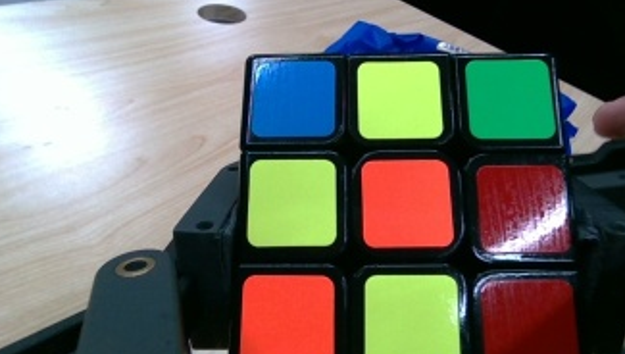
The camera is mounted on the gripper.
Q1. Report the depth value at pixel (100, 187). Report lengths in cm.
A1. 24.5 centimeters

Q2. Measured from the camera, is the cube at (410, 214) farther than pixel (74, 127)?
A2. No

Q3. Is pixel (143, 129) more remote from the camera than pixel (197, 331)?
A3. Yes

Q4. Checking: how far is pixel (524, 85) from my camera right now (cm)?
A4. 7.9 centimeters

Q5. Estimate how far from the lens pixel (310, 110) is. Report lengths in cm.
A5. 8.1 centimeters

Q6. what is distance of pixel (556, 141) to the camera
Report lengths in cm.
A6. 7.6 centimeters

Q7. Straight-line distance, the cube at (410, 214) to pixel (100, 187) (cm)?
A7. 21.8 centimeters

Q8. How far is pixel (310, 110) from pixel (143, 129) (cm)?
A8. 23.6 centimeters

